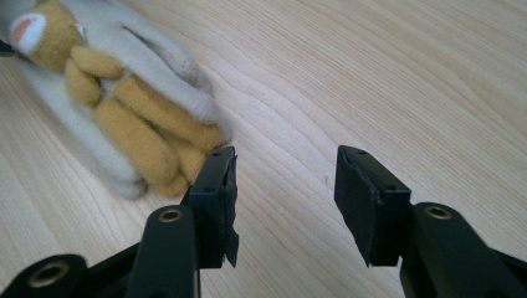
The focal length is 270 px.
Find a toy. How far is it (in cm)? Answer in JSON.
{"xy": [117, 80], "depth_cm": 16.1}
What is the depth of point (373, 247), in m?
0.074
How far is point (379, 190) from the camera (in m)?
0.071
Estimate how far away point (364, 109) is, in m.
0.193
